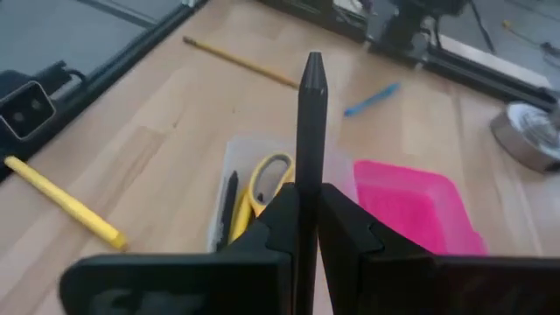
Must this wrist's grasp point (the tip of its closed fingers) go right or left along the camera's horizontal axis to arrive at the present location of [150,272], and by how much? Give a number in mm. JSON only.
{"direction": "left", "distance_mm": 26}

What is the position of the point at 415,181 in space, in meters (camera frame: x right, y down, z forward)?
(0.162, 0.029, 0.337)

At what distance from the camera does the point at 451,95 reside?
0.518 m

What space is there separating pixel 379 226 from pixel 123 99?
0.336 meters

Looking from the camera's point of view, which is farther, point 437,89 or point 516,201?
point 437,89

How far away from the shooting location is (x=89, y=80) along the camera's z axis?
1.056ft

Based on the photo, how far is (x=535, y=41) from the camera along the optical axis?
3332 mm

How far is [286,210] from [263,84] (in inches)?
13.45

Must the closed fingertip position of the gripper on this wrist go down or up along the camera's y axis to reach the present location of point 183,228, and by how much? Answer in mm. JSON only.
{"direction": "down", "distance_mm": 46}

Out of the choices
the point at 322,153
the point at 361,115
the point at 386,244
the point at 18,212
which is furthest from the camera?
the point at 361,115

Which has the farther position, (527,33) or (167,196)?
(527,33)

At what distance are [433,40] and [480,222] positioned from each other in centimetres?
38.8

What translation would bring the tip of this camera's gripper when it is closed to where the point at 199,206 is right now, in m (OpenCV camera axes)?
(-0.087, 0.029, 0.163)

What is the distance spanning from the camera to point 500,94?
544 mm

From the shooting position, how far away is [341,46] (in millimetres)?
522

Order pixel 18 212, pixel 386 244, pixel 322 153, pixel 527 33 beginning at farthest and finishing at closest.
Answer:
pixel 527 33, pixel 18 212, pixel 322 153, pixel 386 244

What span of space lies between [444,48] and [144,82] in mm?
593

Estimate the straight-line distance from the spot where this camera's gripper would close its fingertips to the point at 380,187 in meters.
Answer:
0.253

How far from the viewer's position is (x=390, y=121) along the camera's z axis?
1.395ft

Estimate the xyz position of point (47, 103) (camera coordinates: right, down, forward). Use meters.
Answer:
(-0.216, -0.050, 0.262)

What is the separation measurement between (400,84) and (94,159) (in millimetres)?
468

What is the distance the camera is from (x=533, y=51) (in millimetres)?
3122

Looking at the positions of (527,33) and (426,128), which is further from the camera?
(527,33)

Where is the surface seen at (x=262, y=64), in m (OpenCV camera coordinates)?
(-0.025, -0.140, 0.430)

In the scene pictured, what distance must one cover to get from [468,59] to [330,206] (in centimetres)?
65.8

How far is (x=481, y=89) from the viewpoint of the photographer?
1.795 ft

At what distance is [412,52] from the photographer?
0.528 m
